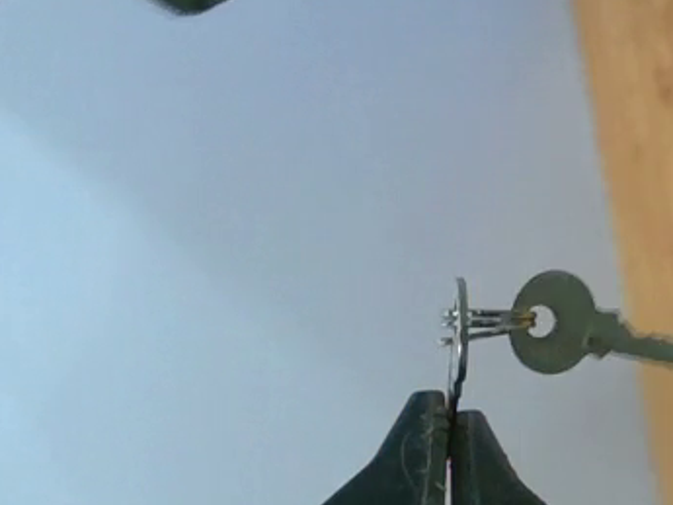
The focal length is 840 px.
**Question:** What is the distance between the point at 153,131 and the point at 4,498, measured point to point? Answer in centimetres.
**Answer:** about 33.6 cm

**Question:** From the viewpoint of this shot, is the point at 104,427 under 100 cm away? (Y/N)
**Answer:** Y

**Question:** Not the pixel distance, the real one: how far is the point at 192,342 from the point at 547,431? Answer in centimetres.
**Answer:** about 32.6 cm

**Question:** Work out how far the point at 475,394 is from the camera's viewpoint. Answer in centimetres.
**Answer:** about 74.9 cm

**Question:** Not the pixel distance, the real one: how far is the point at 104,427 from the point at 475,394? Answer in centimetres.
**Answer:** about 31.8 cm

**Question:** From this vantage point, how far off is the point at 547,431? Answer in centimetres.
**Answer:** about 74.4 cm

